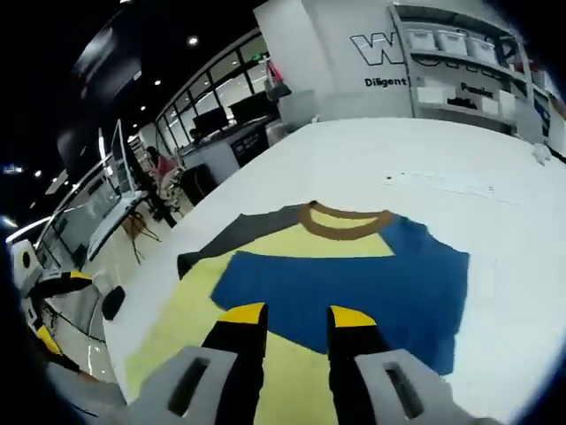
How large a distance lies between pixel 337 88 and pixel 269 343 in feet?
8.513

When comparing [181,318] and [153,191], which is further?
[153,191]

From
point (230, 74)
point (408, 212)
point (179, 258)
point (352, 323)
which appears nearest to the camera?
point (352, 323)

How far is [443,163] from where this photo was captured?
0.302 metres

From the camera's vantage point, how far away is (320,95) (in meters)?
1.926

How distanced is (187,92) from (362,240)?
5506 millimetres

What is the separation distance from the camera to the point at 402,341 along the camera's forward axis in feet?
0.382

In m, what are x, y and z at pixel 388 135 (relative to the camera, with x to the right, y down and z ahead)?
(0.308, -0.280, 0.499)

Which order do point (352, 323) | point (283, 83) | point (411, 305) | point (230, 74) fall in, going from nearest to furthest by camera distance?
point (352, 323) → point (411, 305) → point (283, 83) → point (230, 74)

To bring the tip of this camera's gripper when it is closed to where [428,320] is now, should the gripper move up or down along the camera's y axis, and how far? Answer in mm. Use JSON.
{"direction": "down", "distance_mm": 35}

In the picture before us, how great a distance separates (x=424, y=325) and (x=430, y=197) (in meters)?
0.213

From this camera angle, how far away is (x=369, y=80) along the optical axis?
169.3 centimetres

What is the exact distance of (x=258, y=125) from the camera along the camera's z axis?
201.2 centimetres

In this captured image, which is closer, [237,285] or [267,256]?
[237,285]

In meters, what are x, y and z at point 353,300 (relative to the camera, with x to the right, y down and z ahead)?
(0.059, 0.078, 0.166)

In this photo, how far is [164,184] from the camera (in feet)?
8.965

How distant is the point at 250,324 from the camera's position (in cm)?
7.9

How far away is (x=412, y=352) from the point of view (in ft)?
0.342

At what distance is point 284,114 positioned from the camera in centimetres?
203.3

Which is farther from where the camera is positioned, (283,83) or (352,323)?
(283,83)

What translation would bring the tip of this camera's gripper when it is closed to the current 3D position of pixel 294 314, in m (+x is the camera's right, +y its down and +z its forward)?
(-0.010, 0.040, 0.047)

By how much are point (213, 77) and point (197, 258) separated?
4648mm

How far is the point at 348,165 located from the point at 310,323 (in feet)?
1.145

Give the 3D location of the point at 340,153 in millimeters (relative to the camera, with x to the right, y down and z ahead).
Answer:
(128, -182, 466)

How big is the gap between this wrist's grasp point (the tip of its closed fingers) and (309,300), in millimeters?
61

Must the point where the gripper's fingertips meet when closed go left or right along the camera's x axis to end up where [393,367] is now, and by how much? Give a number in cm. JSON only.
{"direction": "right", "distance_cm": 2.8}

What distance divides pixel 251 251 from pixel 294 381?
0.188m
